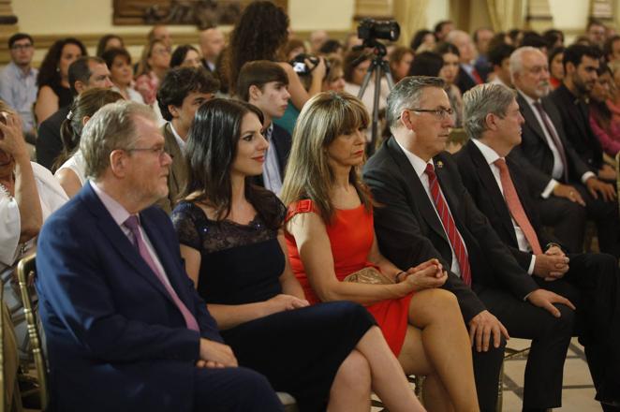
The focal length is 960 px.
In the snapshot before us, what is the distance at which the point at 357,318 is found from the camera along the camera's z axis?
8.43 ft

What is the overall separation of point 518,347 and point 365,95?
2456 mm

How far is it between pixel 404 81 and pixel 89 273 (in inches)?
62.8

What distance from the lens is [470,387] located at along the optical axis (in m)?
2.85

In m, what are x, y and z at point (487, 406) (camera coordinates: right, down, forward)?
(0.57, 0.64, 3.09)

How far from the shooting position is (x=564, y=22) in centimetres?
1243

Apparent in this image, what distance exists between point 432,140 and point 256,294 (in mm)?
923

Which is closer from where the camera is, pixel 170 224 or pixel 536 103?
pixel 170 224

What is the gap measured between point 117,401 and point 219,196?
2.40ft

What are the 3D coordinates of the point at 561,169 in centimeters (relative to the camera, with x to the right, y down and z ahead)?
(135, -19, 518)

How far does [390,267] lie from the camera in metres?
3.15

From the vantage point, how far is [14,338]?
2.53 meters

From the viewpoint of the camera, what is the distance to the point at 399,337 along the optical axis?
2889 millimetres

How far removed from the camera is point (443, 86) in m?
3.42

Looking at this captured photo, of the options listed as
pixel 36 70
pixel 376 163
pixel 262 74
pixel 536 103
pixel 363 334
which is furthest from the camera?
pixel 36 70

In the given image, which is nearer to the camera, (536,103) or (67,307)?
(67,307)

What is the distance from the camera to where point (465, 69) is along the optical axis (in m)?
8.07

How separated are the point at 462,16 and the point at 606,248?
7317 millimetres

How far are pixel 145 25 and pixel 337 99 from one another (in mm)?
6112

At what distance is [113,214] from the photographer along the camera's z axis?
2.33 meters

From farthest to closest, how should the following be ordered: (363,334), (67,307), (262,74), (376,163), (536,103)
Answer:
(536,103)
(262,74)
(376,163)
(363,334)
(67,307)

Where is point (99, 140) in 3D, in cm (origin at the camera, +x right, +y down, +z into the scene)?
(-51, -16, 235)

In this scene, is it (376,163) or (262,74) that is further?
(262,74)
